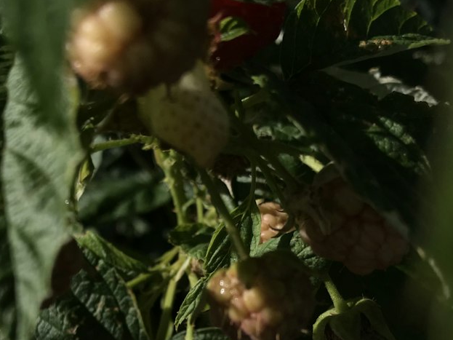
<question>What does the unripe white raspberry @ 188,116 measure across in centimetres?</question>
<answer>1.4 cm</answer>
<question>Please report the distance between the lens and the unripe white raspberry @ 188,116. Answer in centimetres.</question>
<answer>21.2 cm</answer>
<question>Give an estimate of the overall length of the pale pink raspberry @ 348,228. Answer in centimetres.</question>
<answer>2.0 cm</answer>
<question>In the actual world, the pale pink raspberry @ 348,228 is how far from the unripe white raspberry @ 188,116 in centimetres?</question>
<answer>3.9 cm</answer>
